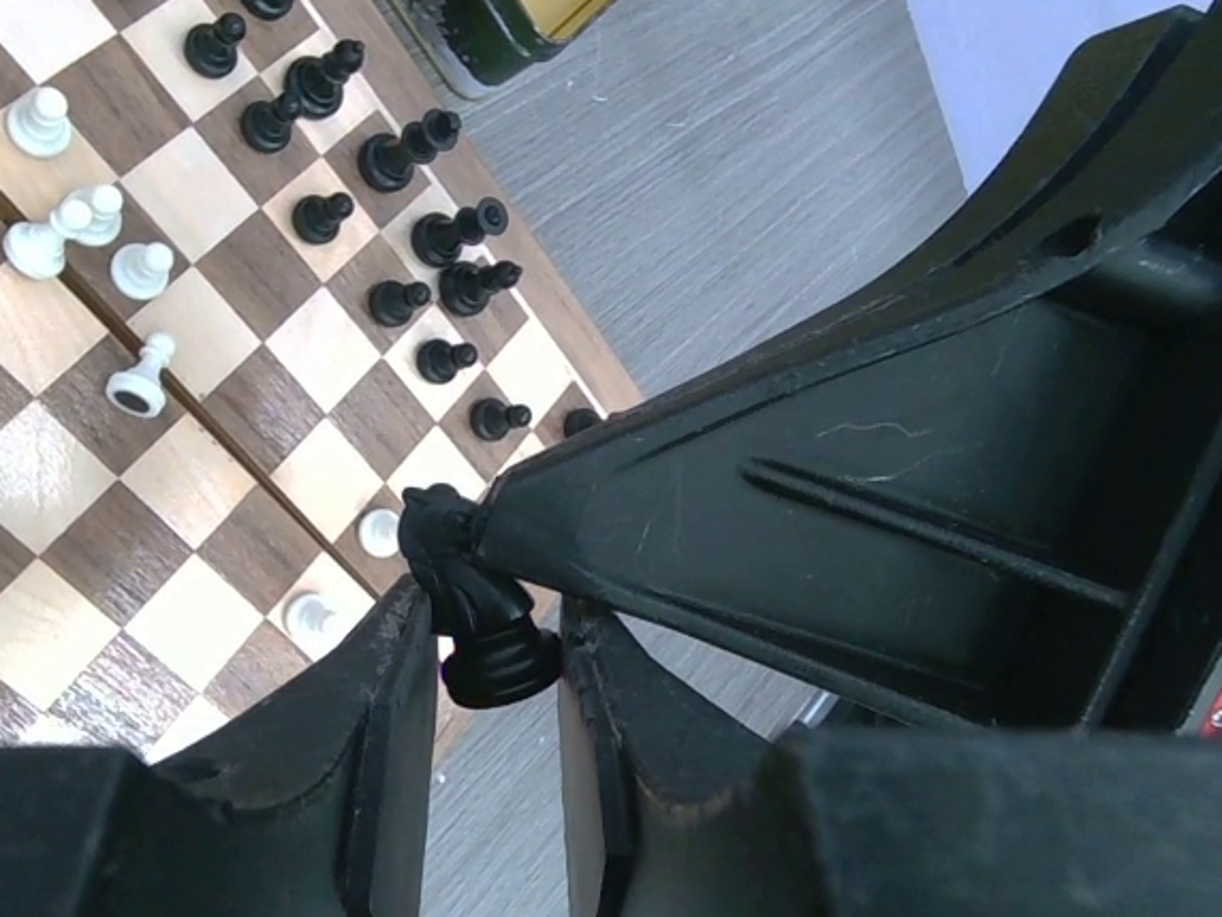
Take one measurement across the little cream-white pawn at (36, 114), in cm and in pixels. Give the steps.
Real size ≈ 1.8 cm
Edge pixels: (32, 90), (44, 158)
Size in the image = √((44 - 32)² + (158 - 90)²) = 69 px
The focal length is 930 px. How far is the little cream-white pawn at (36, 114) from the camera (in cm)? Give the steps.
Depth = focal length × real size / size in the image = 930 × 1.8 / 69 = 24.3 cm
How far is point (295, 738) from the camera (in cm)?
8.1
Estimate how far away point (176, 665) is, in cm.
27.2
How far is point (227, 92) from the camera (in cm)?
28.4
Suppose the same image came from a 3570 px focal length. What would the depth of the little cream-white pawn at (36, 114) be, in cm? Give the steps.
Depth = focal length × real size / size in the image = 3570 × 1.8 / 69 = 93.1 cm
